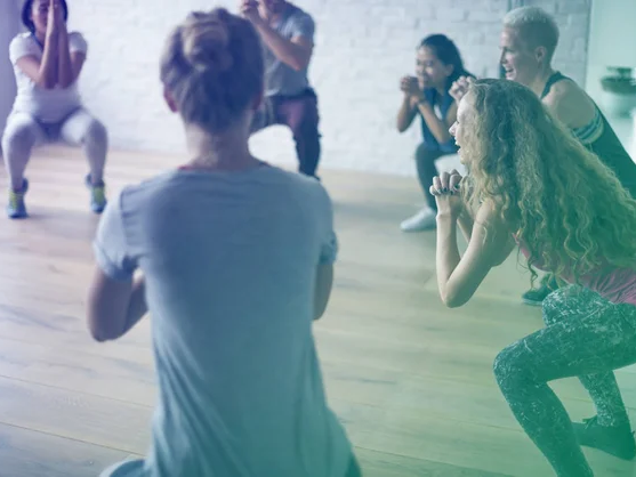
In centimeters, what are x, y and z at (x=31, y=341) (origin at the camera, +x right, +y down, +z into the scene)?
(-90, 32, 294)

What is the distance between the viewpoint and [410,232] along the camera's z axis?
13.6 ft

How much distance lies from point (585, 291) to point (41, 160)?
12.9 ft

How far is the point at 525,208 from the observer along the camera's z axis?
1.85 metres

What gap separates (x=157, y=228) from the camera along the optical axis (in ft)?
3.67

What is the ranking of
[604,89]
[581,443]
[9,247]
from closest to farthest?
1. [581,443]
2. [9,247]
3. [604,89]

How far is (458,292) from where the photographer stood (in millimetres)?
1928

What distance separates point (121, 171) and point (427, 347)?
2.68 meters

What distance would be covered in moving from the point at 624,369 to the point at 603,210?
106 cm

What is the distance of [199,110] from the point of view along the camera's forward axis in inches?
45.1

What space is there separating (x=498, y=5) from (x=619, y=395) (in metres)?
2.87

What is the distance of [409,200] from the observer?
465cm

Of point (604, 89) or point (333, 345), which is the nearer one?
point (333, 345)

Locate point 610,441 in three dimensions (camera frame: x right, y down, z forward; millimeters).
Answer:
(714, 495, 2303)

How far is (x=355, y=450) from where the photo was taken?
233cm

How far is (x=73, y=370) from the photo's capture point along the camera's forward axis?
2.75 meters

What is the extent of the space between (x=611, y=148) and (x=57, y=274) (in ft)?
6.68

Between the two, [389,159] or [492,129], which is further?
[389,159]

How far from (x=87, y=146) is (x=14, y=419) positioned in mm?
2055

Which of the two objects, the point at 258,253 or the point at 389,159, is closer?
the point at 258,253

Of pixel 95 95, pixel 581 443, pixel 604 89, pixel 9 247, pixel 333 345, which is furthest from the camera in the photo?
pixel 95 95

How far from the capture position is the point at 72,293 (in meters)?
3.36

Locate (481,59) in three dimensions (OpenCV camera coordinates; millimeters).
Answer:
(833, -912, 4809)
